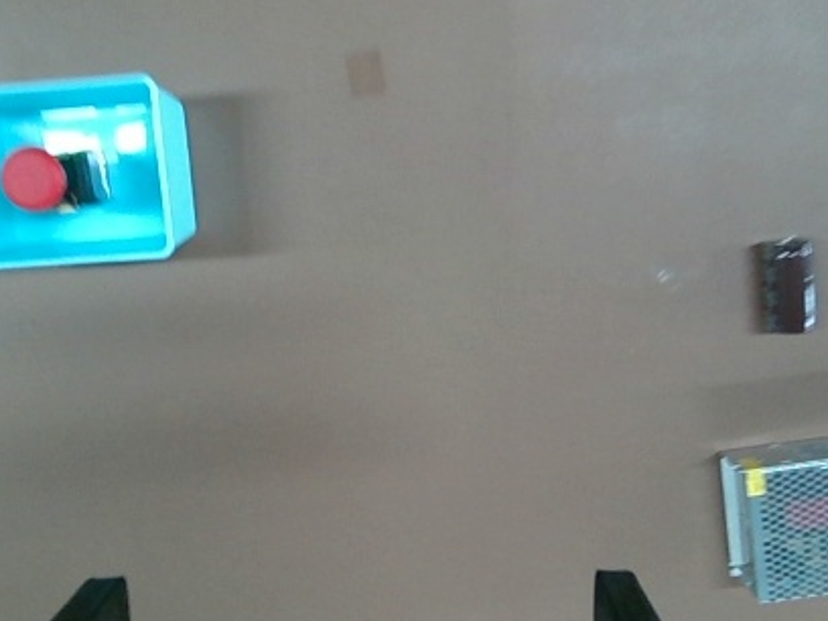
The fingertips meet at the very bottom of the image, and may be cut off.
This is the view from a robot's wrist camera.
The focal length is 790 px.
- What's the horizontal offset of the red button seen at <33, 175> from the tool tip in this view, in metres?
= left 0.218
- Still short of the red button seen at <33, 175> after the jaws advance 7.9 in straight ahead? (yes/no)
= yes
